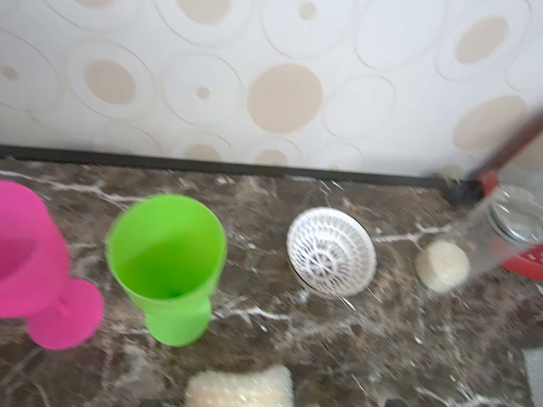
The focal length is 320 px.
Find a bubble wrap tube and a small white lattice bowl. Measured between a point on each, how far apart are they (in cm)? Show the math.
Bubble wrap tube: at (240, 406), depth ≈ 26.3 cm
Small white lattice bowl: at (328, 242), depth ≈ 43.7 cm
Difference across the image ≈ 16.1 cm
Depth difference = 43.7 − 26.3 = 17.4 cm
Distance = √(difference across the image² + depth difference²) = √(16.1² + 17.4²) = 23.7 cm
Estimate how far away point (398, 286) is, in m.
0.450
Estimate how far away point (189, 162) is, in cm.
49.3
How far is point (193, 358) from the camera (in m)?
0.359
